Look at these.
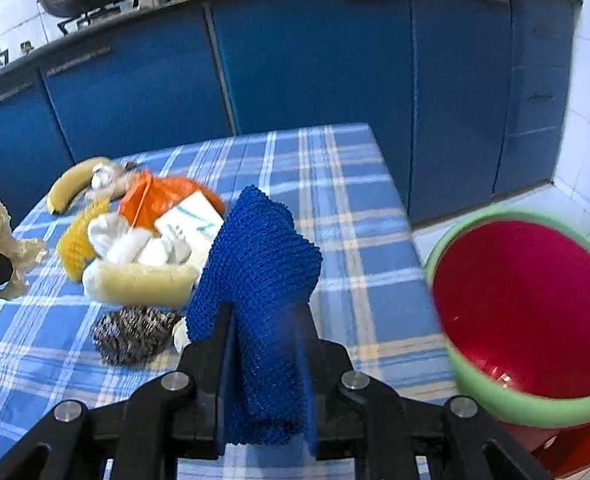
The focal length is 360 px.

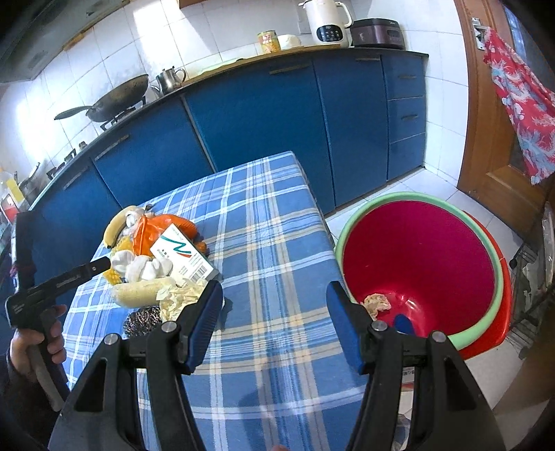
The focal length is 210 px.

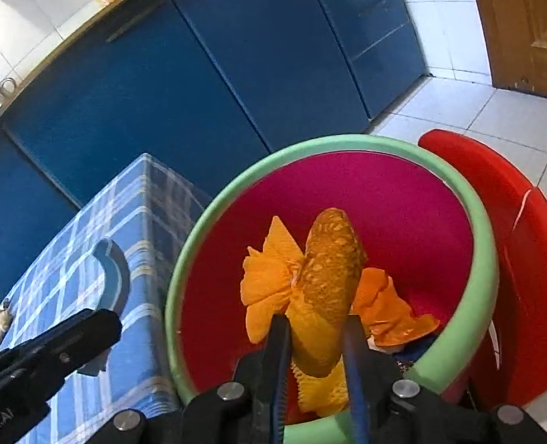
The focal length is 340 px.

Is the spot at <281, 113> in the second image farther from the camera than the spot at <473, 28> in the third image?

no

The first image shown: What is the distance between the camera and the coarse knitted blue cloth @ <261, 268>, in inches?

about 4.9 inches

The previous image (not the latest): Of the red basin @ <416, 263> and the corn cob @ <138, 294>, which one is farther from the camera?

the red basin

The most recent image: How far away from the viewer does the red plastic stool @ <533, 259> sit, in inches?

about 7.6 inches

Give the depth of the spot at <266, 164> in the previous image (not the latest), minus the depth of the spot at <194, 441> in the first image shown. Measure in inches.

15.4 inches

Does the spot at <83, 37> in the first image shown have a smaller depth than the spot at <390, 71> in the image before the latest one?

yes

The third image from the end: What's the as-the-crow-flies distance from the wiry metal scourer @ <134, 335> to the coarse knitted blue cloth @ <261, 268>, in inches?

about 6.2 inches

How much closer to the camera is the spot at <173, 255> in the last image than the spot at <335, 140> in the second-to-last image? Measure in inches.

18.8 inches

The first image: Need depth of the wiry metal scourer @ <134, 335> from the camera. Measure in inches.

about 8.9 inches

